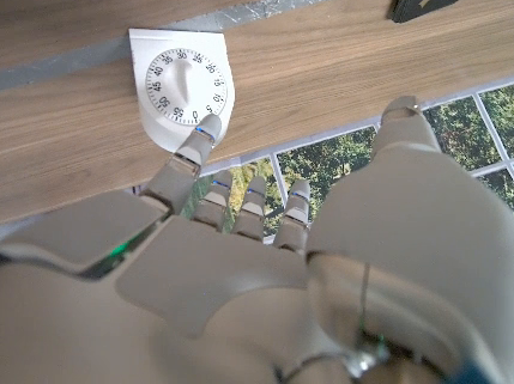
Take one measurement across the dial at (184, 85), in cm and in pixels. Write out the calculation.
True size: about 6.4 cm
Edge pixels: (151, 102), (220, 68)
Size in pixels = sqrt((220 - 151)^2 + (102 - 68)^2) = 77 px
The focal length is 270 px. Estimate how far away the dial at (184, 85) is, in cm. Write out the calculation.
Depth = focal length * true size / size in pixels = 270 * 6.4 / 77 = 22.4 cm
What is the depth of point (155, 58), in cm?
21.5
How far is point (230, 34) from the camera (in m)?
0.247
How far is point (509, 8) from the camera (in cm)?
33.5
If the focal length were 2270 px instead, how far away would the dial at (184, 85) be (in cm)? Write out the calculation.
Depth = focal length * true size / size in pixels = 2270 * 6.4 / 77 = 188.7 cm
